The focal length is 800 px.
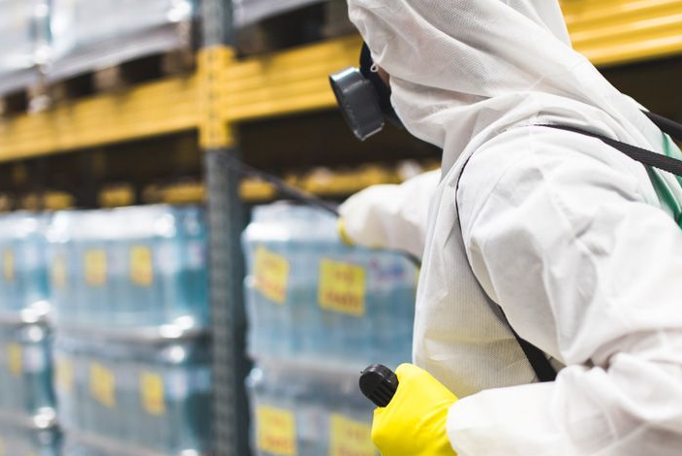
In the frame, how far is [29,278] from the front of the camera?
3250mm

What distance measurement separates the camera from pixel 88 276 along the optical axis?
2823mm

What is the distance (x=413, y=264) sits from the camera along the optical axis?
2.01 meters

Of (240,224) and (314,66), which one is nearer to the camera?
(314,66)

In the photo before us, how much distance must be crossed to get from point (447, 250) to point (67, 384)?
7.38 feet

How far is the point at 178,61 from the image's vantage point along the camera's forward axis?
250 centimetres

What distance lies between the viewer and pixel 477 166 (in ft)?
3.44

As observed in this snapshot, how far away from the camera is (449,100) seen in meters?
1.20

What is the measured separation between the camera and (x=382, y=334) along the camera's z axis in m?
2.09

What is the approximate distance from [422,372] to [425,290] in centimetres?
14

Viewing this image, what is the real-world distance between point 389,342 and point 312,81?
28.7 inches

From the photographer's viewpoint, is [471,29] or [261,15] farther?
[261,15]

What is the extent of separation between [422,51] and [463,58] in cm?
7

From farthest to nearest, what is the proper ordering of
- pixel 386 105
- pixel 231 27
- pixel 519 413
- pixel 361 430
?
pixel 231 27 > pixel 361 430 > pixel 386 105 > pixel 519 413

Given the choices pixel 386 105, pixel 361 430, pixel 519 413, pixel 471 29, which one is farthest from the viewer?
pixel 361 430

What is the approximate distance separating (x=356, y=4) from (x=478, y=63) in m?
0.23

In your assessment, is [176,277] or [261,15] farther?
[176,277]

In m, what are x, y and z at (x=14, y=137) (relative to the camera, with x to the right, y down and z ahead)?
(-1.37, -0.38, 3.42)

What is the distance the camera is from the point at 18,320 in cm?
326

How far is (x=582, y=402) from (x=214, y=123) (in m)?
1.83

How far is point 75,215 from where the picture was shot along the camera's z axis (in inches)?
116

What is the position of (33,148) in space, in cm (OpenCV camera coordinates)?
(-125, -32, 331)

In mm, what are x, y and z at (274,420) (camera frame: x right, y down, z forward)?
(-190, 552, 2319)
